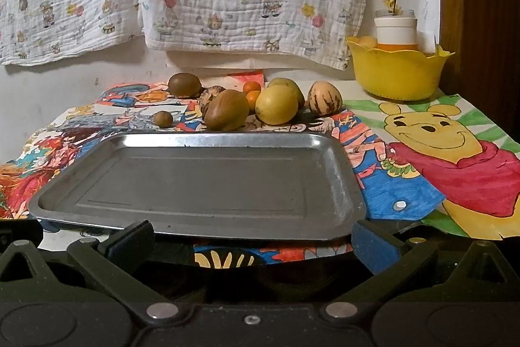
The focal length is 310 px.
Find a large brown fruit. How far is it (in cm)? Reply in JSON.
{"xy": [227, 113], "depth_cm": 40.6}
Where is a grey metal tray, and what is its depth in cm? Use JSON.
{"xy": [207, 185], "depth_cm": 30.0}
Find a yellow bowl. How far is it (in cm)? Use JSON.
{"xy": [404, 74], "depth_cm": 46.2}
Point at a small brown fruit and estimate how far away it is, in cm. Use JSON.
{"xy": [161, 119], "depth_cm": 44.3}
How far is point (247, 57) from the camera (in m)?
0.637
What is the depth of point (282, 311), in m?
0.055
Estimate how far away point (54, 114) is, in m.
0.717
